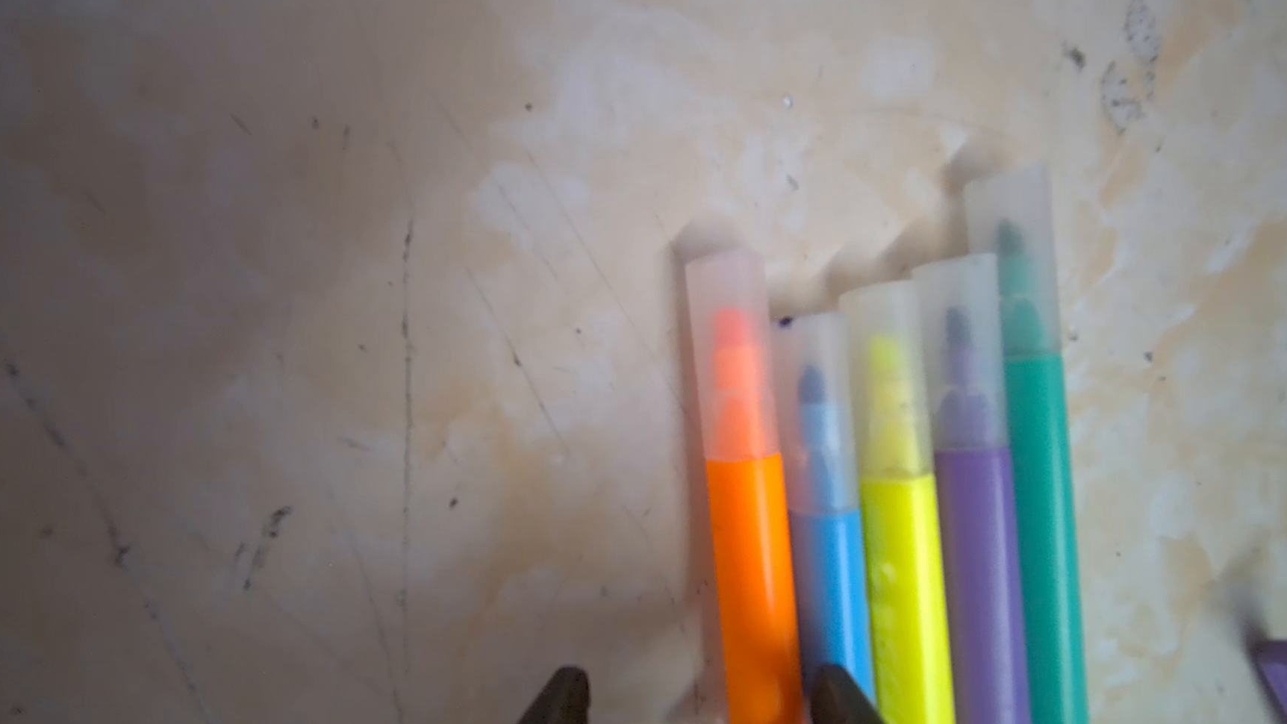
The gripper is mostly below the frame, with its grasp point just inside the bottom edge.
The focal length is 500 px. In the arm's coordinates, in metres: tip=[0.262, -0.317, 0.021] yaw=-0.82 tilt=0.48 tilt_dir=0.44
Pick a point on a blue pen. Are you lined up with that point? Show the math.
Blue pen: at (833, 572)
Going straight down, the gripper lands at: (688, 666)
Gap right in the image ≈ 0.027 m
Gap up in the image ≈ 0.021 m
Image right, in the arm's axes = (cos(yaw), sin(yaw)) = (cos(-0.82), sin(-0.82)) = (0.682, -0.731)
Image up, in the arm's axes = (-sin(yaw), cos(yaw)) = (0.731, 0.682)
Move = gap right × image right + gap up × image up = 0.027 × (0.682, -0.731) + 0.021 × (0.731, 0.682) = (0.034, -0.005) m
Goal = tip + move = (0.262, -0.317) + (0.034, -0.005) = (0.296, -0.322) m
Distance to move = √(0.034² + (-0.005)²) = 0.034 m
Lined up (within 0.02 m)? 0.034 ≥ 0.02, so no
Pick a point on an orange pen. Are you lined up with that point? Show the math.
Orange pen: at (751, 589)
Going straight down, the gripper lands at: (688, 666)
Gap right in the image ≈ 0.011 m
Gap up in the image ≈ 0.019 m
Image right, in the arm's axes = (cos(yaw), sin(yaw)) = (cos(-0.82), sin(-0.82)) = (0.682, -0.731)
Image up, in the arm's axes = (-sin(yaw), cos(yaw)) = (0.731, 0.682)
Move = gap right × image right + gap up × image up = 0.011 × (0.682, -0.731) + 0.019 × (0.731, 0.682) = (0.021, 0.005) m
Goal = tip + move = (0.262, -0.317) + (0.021, 0.005) = (0.283, -0.312) m
Distance to move = √(0.021² + 0.005²) = 0.022 m
Lined up (within 0.02 m)? 0.022 ≥ 0.02, so no
